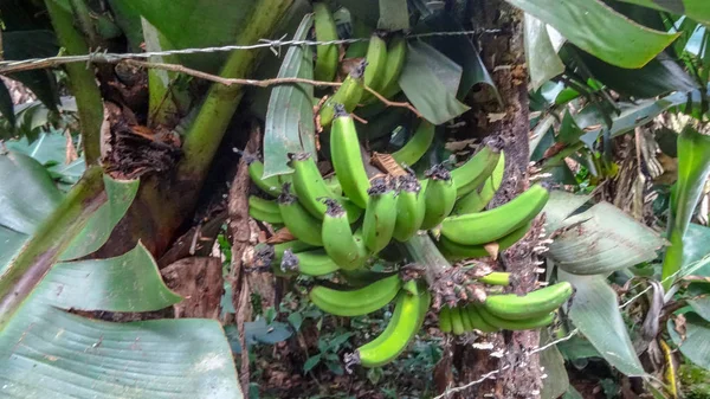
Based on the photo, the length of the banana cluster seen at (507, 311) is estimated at 8 inches.
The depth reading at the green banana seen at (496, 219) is 42 inches.
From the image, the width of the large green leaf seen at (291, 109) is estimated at 3 inches.
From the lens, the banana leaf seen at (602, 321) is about 60 inches away.
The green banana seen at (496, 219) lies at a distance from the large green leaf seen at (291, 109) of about 15 inches.
